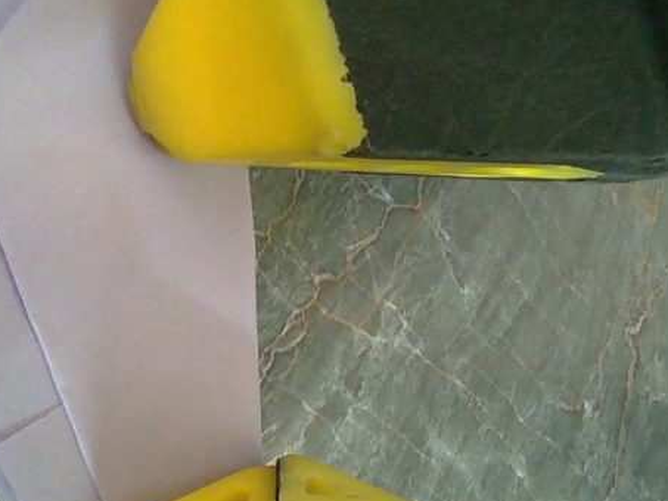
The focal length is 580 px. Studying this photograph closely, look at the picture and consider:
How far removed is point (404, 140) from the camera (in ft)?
0.207

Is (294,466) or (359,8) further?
(294,466)

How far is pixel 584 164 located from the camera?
6.5cm

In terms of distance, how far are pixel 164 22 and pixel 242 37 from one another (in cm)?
1.5

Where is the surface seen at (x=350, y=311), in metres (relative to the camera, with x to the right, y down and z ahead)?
(0.003, 0.012, 0.112)

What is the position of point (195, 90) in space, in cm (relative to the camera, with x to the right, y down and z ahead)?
(-1.8, -2.1, 7.4)

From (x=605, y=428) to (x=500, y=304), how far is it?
5.9 centimetres

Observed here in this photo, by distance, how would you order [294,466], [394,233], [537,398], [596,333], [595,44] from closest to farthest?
1. [595,44]
2. [294,466]
3. [394,233]
4. [537,398]
5. [596,333]

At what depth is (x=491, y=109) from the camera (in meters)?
0.063

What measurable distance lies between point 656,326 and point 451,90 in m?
0.172

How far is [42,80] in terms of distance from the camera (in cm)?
7.9

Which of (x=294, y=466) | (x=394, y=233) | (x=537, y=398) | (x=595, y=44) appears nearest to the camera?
(x=595, y=44)

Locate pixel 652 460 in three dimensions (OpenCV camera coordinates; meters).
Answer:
(0.099, 0.066, 0.186)

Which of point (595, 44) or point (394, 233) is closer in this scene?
point (595, 44)

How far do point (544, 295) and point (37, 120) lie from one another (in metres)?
0.128

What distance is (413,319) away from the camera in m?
0.123

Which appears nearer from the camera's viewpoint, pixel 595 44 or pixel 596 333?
pixel 595 44

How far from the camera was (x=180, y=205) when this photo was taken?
0.299ft

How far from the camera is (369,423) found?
11.1 centimetres

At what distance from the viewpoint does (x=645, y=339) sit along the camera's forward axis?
193 mm

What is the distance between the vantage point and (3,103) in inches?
2.97

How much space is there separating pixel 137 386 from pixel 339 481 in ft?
0.105

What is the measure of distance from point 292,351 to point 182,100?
4.7cm
